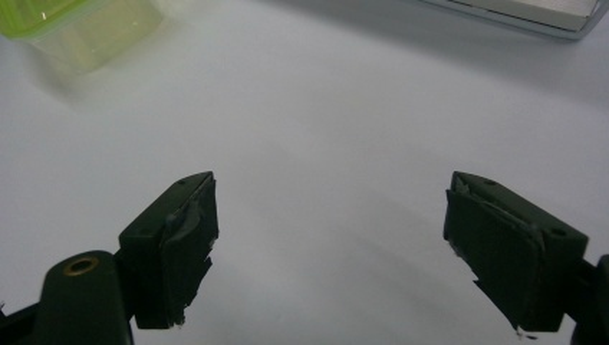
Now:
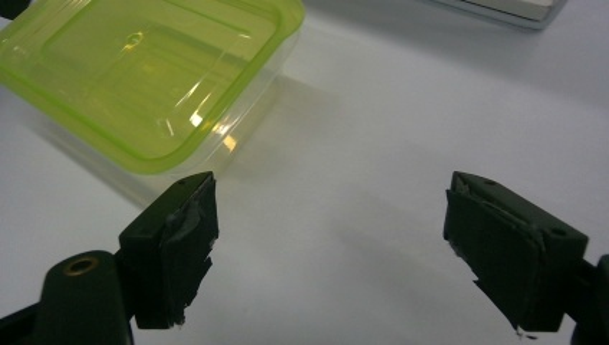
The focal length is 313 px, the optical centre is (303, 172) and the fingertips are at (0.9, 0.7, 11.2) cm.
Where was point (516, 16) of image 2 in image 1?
[549, 26]
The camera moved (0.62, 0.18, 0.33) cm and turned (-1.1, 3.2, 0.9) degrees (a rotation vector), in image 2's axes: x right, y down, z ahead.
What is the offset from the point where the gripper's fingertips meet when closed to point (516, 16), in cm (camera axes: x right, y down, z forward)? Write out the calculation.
Same point in image 1: (549, 26)
Lens distortion: small
Corrected for the turn = (549, 26) rotated by (1.1, -3.2, -0.9) degrees = (522, 21)
Disparity in x = 522 - 516 = 6 px, too small to triangulate
Depth by eye ≈ 18.8 cm
Right of the camera = (x - centre x) × depth / focal length = (516 - 303) × 18.8 / 313 = 12.8 cm
Down from the camera = (y - centre y) × depth / focal length = (16 - 172) × 18.8 / 313 = -9.4 cm
From the fingertips = (right, down, depth) - fingertips = (12.8, -9.4, 18.8) - (0.9, 0.7, 11.2) = (11.9, -10.1, 7.6) cm
If I closed now, would that point be between the fingertips? no
